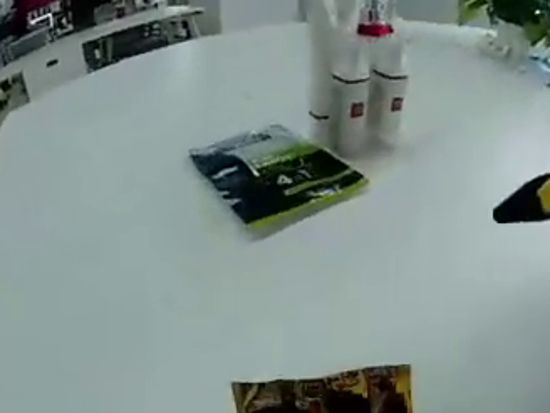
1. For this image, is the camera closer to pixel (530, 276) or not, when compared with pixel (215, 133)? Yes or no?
Yes
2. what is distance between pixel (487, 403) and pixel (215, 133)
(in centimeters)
Roughly 37.9 cm
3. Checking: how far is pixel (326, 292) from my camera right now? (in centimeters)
Roughly 22.1 cm
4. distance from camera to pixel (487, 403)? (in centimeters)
Roughly 14.8 cm
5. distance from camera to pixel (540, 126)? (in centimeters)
Roughly 45.2 cm
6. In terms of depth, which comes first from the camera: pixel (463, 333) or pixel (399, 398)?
Pixel (399, 398)
